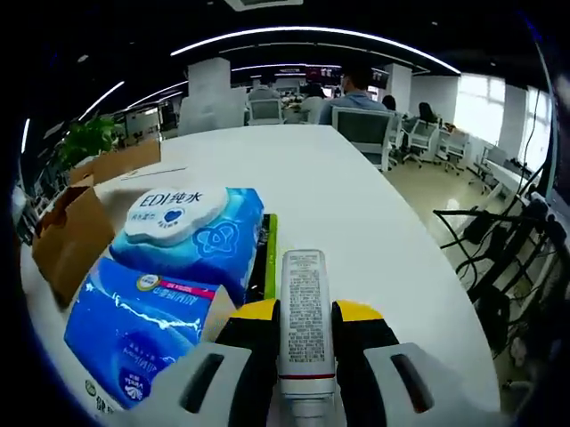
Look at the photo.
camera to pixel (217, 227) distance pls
4.9 inches
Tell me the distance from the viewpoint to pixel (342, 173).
13.7 inches
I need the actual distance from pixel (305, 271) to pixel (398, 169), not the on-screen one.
114.7 inches
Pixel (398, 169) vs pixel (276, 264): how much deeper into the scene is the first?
91.3 inches
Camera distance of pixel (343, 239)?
7.9 inches
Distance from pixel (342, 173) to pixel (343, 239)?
7.4 inches
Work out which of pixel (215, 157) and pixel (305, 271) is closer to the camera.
Pixel (305, 271)
